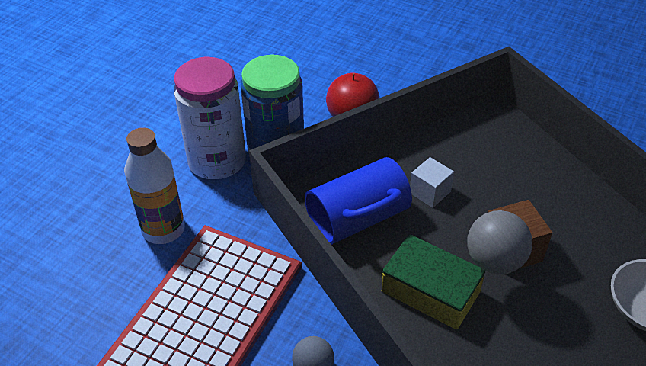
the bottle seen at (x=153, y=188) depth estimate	0.821 meters
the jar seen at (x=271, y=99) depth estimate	0.893 meters
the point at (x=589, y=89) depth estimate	1.081 meters
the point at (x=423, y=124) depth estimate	1.024 meters
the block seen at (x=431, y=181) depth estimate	0.900 meters
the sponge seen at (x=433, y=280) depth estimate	0.796 meters
